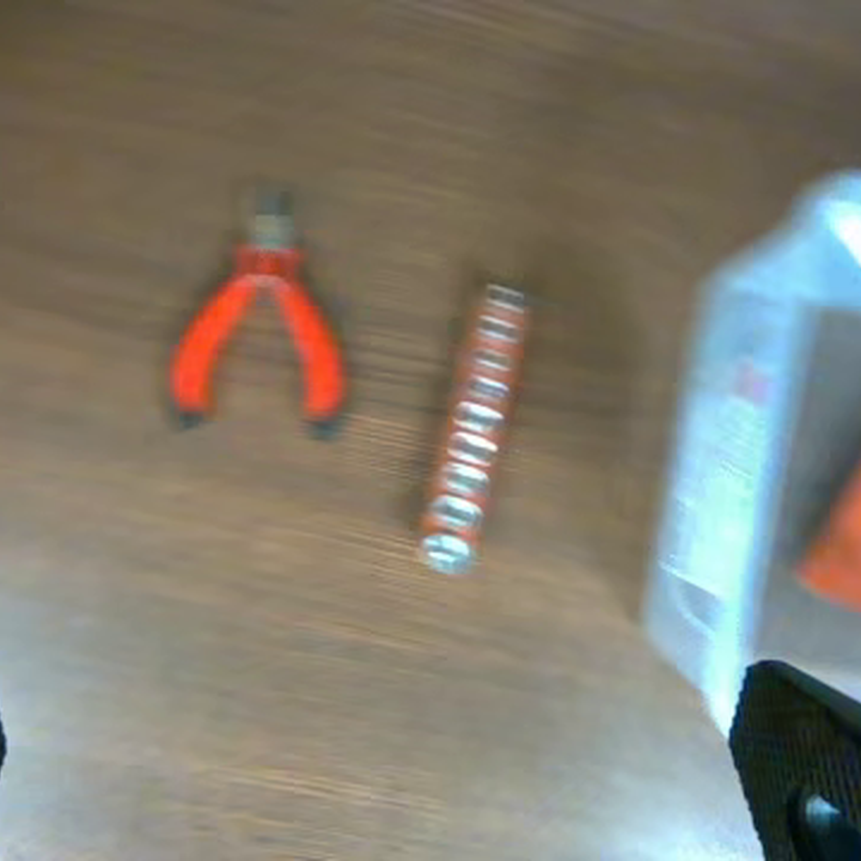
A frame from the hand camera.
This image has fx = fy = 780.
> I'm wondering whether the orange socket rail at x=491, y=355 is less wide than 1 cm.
Nope
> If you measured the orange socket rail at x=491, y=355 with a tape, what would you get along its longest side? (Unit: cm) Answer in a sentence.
It measures roughly 12.2 cm.
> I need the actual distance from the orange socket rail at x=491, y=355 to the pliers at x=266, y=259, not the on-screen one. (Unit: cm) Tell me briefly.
roughly 10.4 cm
